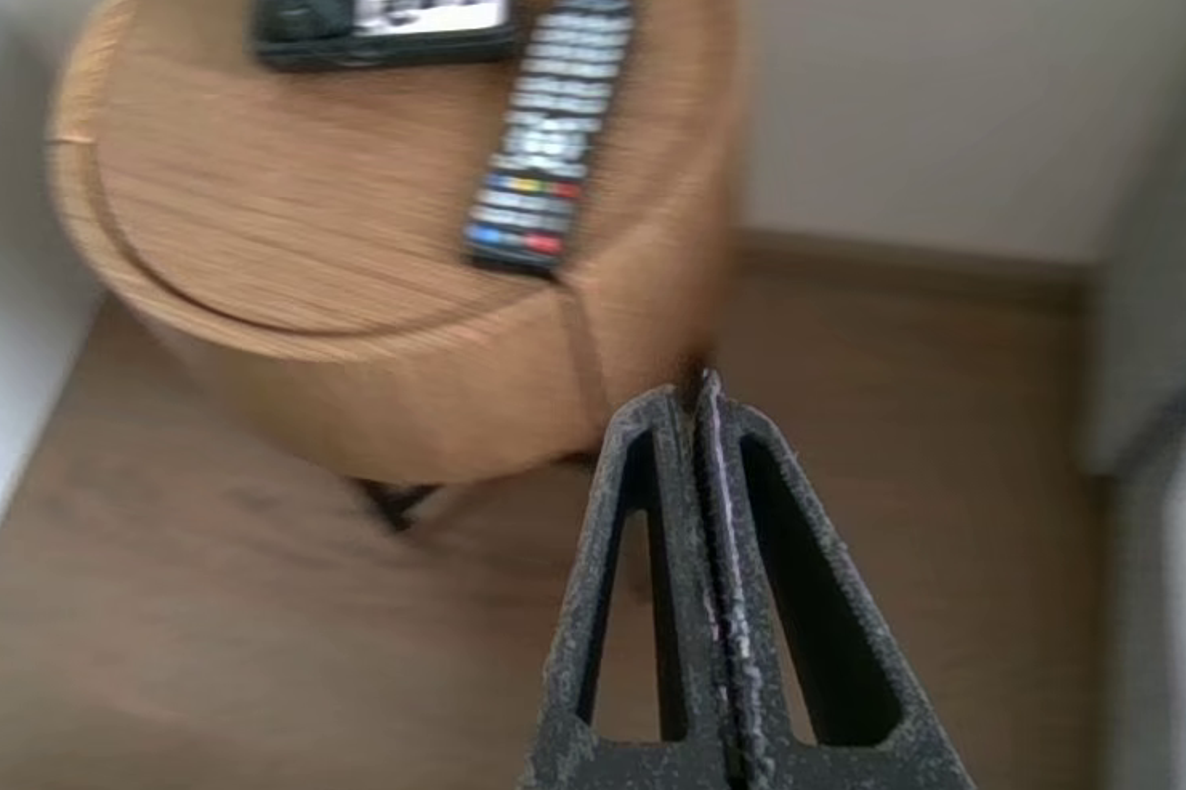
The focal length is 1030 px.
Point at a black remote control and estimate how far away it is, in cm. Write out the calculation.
Position in the image: (518, 223)
Endpoints: (507, 114), (595, 144)
Span in pixels = √((595 − 507)² + (144 − 114)²) = 93 px
Real span ≈ 5.0 cm
Distance = focal length × real span / span in pixels = 1030 × 5.0 / 93 = 55.4 cm
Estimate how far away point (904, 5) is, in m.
0.80
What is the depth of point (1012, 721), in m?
0.91
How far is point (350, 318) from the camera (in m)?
0.52
